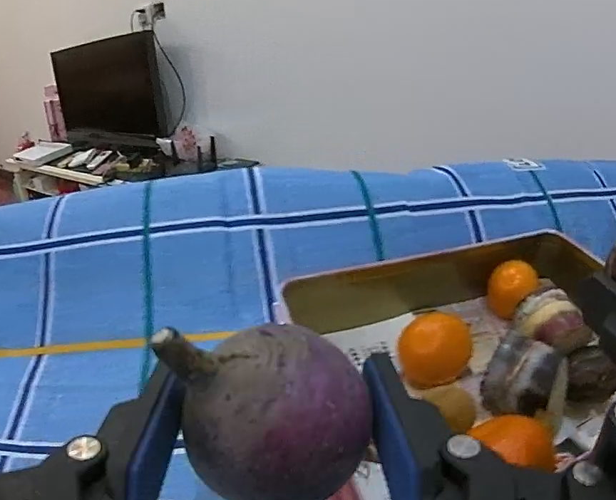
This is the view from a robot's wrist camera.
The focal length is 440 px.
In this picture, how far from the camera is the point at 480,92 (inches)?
About 43.1 in from the camera.
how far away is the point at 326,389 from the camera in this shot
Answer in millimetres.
The point at 326,389 sits about 92 mm away.
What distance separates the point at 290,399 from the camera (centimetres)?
8.9 cm from the camera.
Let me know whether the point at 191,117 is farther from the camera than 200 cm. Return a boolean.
False
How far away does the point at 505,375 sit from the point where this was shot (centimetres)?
I'd estimate 18.3 cm.
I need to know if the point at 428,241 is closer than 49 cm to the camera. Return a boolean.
True
